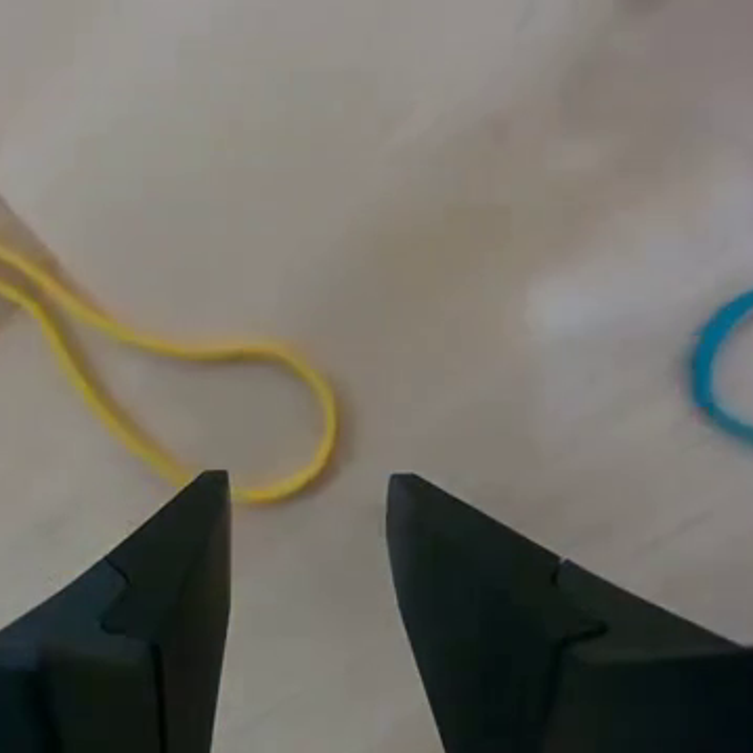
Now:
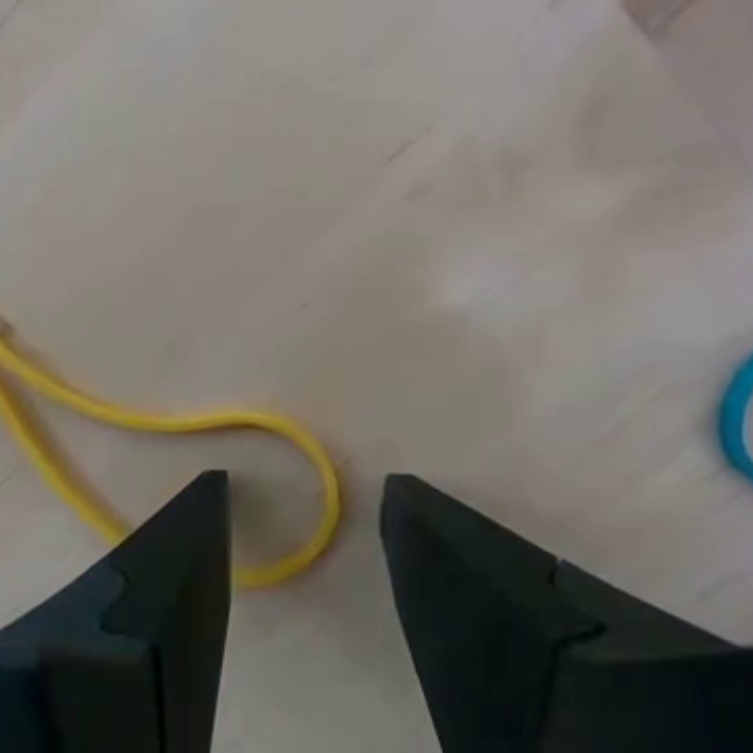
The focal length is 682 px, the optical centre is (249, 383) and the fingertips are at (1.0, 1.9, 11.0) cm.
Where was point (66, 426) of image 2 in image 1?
[101, 352]
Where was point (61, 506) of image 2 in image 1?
[97, 424]
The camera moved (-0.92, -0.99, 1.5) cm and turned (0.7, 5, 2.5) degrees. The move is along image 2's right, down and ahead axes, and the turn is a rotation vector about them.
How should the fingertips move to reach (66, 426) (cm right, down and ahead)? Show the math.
Same point in image 1: (101, 352)
Lens distortion: small
Without the rotation = (101, 352) rotated by (-0.7, -5, -2.5) degrees = (36, 368)
Shift in y = 368 - 426 = -58 px
Pixels from centre = 368 - 383 = -15 px
Depth = (focal length * move down - pixels from centre * move ahead) / shift = (682 * (-0.99) - (-15) * 1.5) / (-58) = (-675.18 - (-22.5)) / (-58) = -652.68 / (-58) = 11.3 cm
Right of the camera = (x - centre x) * depth / focal length = (66 - 249) * 11.3 / 682 = -3.0 cm
Down from the camera = (y - centre y) * depth / focal length = (426 - 383) * 11.3 / 682 = 0.7 cm
Offset = (right, down, depth) - fingertips = (-3.0, 0.7, 11.3) - (1.0, 1.9, 11.0) = (-4.0, -1.2, 0.3) cm
Is that point where the fingertips would close? maybe
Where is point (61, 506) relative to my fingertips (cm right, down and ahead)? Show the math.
Same point in image 1: (97, 424)
Lens distortion: small
Without the rotation = (97, 424) rotated by (-0.7, -5, -2.5) degrees = (35, 442)
Shift in y = 442 - 506 = -64 px
Pixels from centre = 442 - 383 = 59 px
Depth = (focal length * move down - pixels from centre * move ahead) / shift = (682 * (-0.99) - 59 * 1.5) / (-64) = (-675.18 - 88.5) / (-64) = -763.68 / (-64) = 11.9 cm
Right of the camera = (x - centre x) * depth / focal length = (61 - 249) * 11.9 / 682 = -3.3 cm
Down from the camera = (y - centre y) * depth / focal length = (506 - 383) * 11.9 / 682 = 2.1 cm
Offset = (right, down, depth) - fingertips = (-3.3, 2.1, 11.9) - (1.0, 1.9, 11.0) = (-4.3, 0.2, 0.9) cm
Is that point where the fingertips would close? maybe
